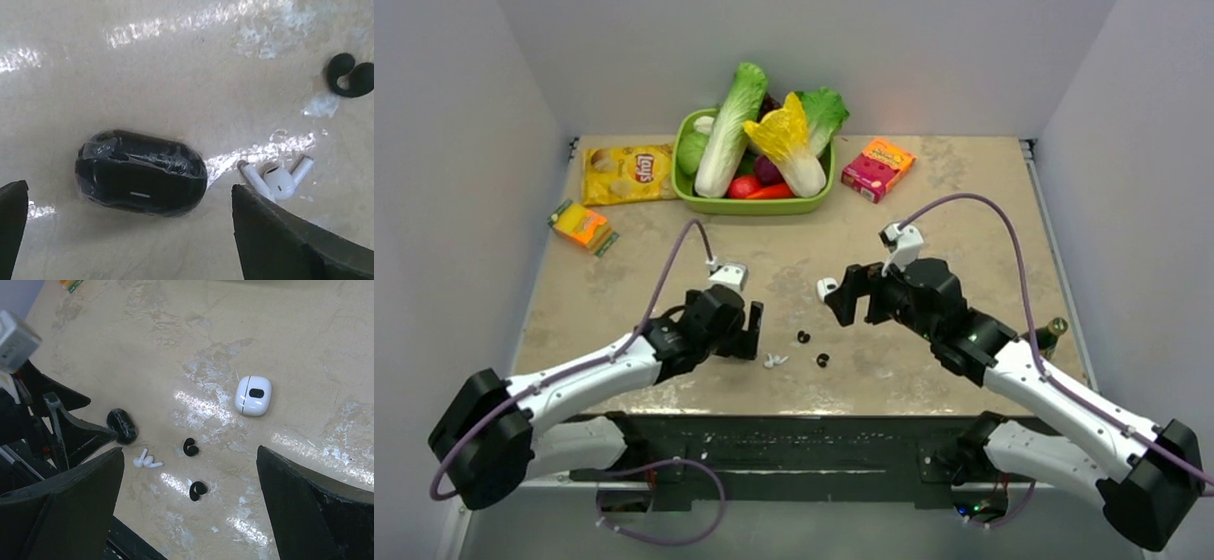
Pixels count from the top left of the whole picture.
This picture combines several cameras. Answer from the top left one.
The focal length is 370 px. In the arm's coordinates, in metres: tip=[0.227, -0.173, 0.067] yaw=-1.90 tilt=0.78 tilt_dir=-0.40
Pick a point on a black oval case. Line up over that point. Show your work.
Black oval case: pixel (141, 173)
Going straight down, the gripper lands at: (126, 176)
Offset right in the image: about 0.007 m
Offset up in the image: about 0.001 m
Image right, in the arm's axes = (cos(yaw), sin(yaw)) = (cos(-1.90), sin(-1.90)) = (-0.323, -0.946)
Image up, in the arm's axes = (-sin(yaw), cos(yaw)) = (0.946, -0.323)
Move = offset right * image right + offset up * image up = 0.007 * (-0.323, -0.946) + 0.001 * (0.946, -0.323) = (-0.001, -0.007) m
New position = tip + move = (0.227, -0.173) + (-0.001, -0.007) = (0.226, -0.180) m
Distance to move = sqrt((-0.001)^2 + (-0.007)^2) = 0.007 m
Already lined up (within 0.02 m)? 0.007 < 0.02, so yes
